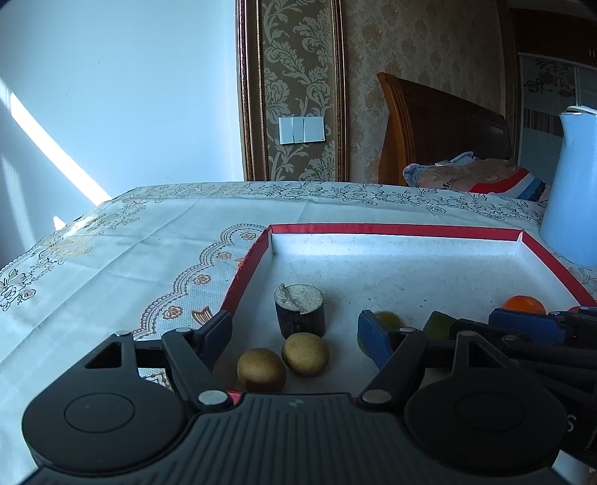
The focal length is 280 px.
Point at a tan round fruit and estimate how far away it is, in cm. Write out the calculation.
Pixel: (305, 352)
Edges: (284, 343), (326, 364)
Span in pixels = √((326 − 284)² + (364 − 343)²) = 47 px
Physical span ≈ 2.8 cm
Depth = focal length × physical span ÷ span in pixels = 280 × 2.8 ÷ 47 = 16.7 cm
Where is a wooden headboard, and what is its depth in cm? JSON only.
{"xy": [432, 125], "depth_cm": 114.3}
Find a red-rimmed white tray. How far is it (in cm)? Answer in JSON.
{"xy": [409, 270], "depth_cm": 26.4}
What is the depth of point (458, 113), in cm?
129.0
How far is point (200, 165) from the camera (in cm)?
80.0
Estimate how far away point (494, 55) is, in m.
1.530
